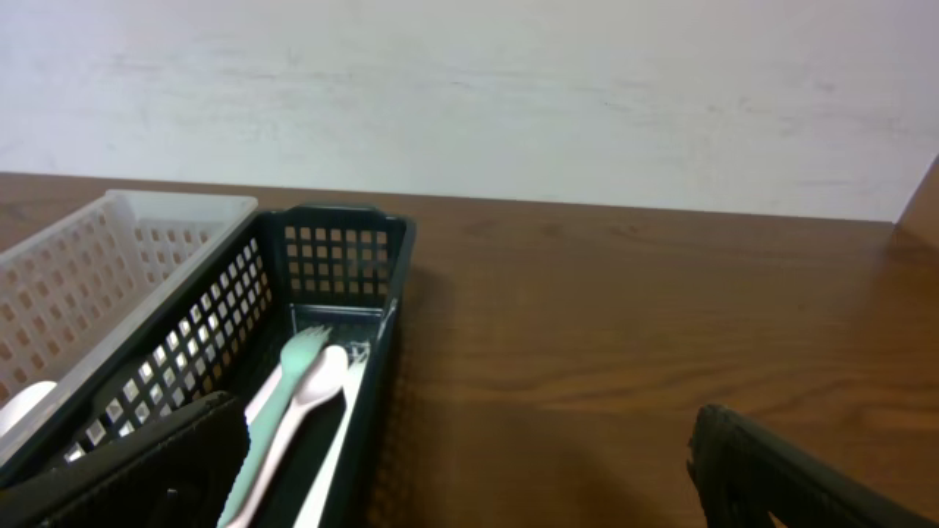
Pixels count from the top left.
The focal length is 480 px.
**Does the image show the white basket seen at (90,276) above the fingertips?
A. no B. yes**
B

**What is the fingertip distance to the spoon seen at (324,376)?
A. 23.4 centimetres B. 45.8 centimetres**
A

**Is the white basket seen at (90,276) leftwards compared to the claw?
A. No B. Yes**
B

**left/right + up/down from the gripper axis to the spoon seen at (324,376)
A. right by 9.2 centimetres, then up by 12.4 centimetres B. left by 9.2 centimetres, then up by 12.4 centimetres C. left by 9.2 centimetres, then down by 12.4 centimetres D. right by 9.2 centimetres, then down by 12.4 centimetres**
C

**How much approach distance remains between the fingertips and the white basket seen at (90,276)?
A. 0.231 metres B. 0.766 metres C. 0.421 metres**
A

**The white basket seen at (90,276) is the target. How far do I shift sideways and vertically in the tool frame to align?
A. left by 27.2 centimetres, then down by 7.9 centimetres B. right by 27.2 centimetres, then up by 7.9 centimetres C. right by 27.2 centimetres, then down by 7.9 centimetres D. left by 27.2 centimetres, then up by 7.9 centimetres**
A

